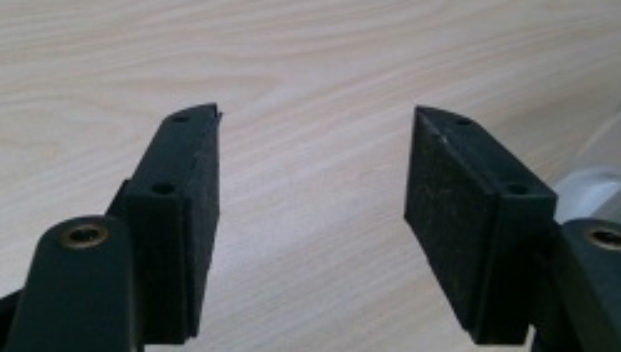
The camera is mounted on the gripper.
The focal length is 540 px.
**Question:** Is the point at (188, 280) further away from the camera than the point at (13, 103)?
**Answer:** no

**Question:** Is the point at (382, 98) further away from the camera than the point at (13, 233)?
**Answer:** yes

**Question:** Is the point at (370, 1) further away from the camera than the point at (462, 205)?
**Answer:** yes

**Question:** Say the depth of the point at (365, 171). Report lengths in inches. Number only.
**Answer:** 8.4

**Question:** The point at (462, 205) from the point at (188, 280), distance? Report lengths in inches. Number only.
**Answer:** 1.8

